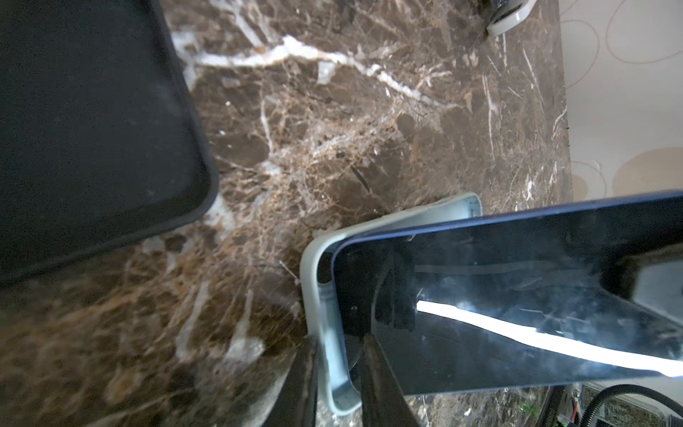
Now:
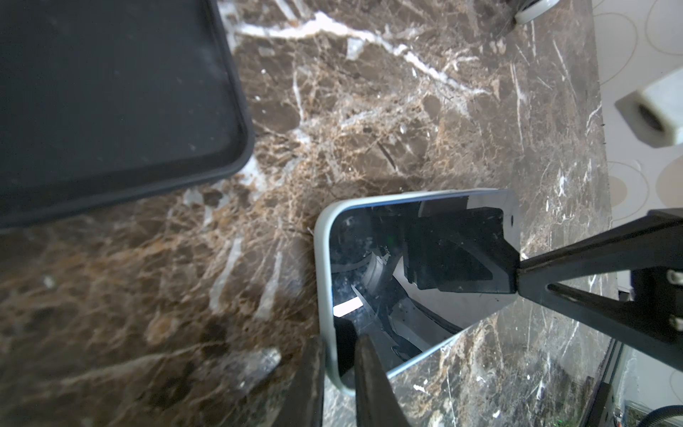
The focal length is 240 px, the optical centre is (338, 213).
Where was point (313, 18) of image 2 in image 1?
[281, 43]
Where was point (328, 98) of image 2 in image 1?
[298, 126]
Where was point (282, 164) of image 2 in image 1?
[251, 200]
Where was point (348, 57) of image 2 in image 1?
[319, 81]
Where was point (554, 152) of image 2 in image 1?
[523, 158]
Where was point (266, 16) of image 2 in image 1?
[230, 44]
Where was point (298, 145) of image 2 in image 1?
[267, 178]
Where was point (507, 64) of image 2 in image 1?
[479, 76]
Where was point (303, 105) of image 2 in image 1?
[273, 136]
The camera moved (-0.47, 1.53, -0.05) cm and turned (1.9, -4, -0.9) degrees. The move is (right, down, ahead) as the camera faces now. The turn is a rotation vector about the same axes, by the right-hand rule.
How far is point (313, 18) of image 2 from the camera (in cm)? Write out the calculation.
Same point in image 1: (281, 43)
Lens distortion: small, but non-square pixels can throw off triangulation
Depth by eye ≈ 10.1 cm
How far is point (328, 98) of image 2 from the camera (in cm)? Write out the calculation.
Same point in image 1: (298, 126)
Lens distortion: small, but non-square pixels can throw off triangulation
Depth by eye ≈ 10.4 cm
